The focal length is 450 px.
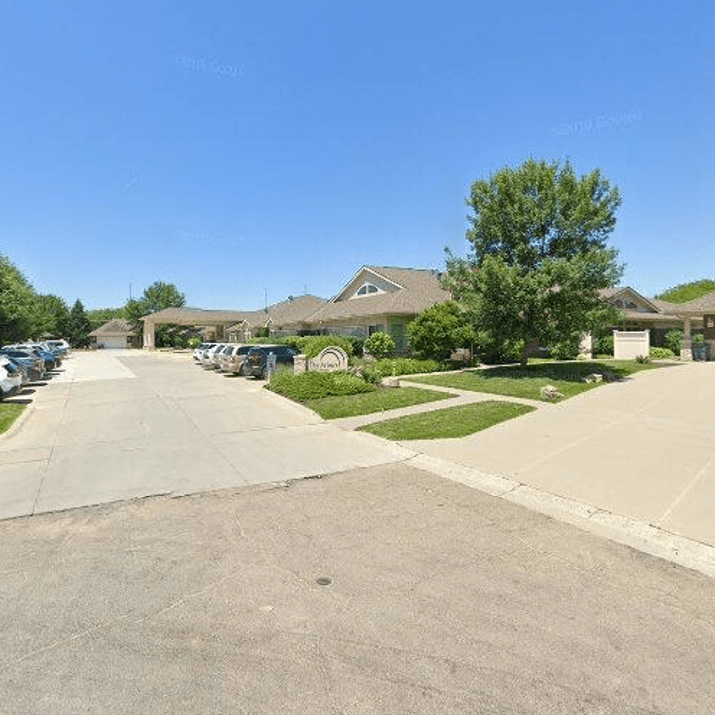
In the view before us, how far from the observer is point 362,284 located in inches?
1384

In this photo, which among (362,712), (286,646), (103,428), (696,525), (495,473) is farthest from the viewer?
(103,428)

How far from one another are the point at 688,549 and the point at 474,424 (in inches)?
239

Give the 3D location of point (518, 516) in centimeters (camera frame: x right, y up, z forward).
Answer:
(207, -206, 612)

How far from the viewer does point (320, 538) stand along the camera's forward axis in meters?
5.34

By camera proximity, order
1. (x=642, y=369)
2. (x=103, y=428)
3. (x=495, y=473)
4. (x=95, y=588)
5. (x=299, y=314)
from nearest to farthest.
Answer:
(x=95, y=588), (x=495, y=473), (x=103, y=428), (x=642, y=369), (x=299, y=314)

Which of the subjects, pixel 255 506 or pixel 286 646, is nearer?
pixel 286 646

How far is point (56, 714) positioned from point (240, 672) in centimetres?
112

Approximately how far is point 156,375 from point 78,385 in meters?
4.80

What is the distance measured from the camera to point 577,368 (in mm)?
21599

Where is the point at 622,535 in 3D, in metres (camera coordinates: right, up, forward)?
(3.08, -2.08, 5.62)

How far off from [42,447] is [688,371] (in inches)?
1031

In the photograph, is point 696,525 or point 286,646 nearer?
point 286,646

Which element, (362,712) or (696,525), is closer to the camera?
(362,712)

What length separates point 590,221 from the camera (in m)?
18.8

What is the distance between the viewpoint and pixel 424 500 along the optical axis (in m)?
6.65

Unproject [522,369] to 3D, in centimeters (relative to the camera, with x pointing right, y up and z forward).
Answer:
(748, -52, 2134)

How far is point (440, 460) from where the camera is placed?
8678 millimetres

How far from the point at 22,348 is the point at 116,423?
86.0 feet

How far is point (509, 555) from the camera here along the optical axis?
5.04m

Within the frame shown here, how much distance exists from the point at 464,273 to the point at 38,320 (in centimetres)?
5526

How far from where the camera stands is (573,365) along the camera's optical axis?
2291 centimetres

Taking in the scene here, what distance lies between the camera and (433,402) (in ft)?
47.4
